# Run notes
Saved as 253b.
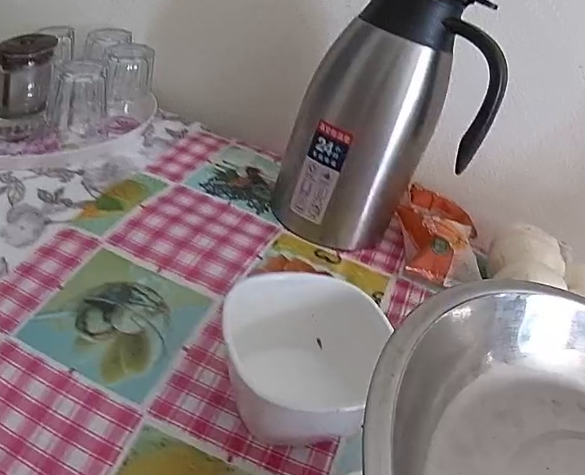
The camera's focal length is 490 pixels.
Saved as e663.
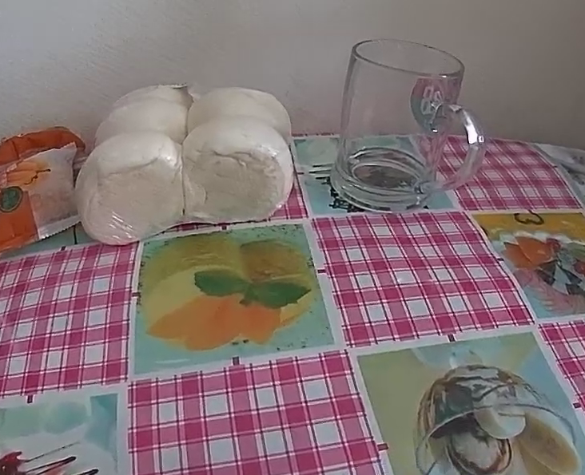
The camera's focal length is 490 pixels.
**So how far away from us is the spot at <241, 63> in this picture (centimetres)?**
Around 45.2 centimetres.

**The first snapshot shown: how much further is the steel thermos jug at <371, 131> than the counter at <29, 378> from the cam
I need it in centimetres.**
Around 13.5 centimetres.

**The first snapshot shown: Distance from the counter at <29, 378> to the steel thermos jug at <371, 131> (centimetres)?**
Around 33.0 centimetres.

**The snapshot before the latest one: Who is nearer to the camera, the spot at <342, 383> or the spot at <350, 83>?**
The spot at <342, 383>.

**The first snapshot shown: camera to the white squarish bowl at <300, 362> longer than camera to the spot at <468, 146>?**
No.

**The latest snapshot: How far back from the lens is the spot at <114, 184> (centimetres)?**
Around 30.4 centimetres.

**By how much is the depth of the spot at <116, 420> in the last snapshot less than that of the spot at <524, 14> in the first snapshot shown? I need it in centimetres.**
23.5 centimetres.

